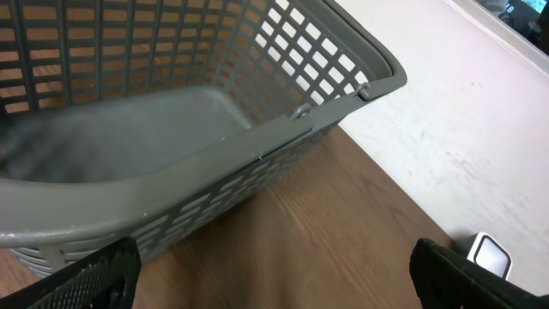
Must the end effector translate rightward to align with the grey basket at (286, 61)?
yes
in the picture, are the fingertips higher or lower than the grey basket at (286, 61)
In the picture, the fingertips appear lower than the grey basket at (286, 61).
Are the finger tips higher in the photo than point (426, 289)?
Yes.
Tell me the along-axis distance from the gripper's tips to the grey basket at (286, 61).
Something like 38.4 centimetres.
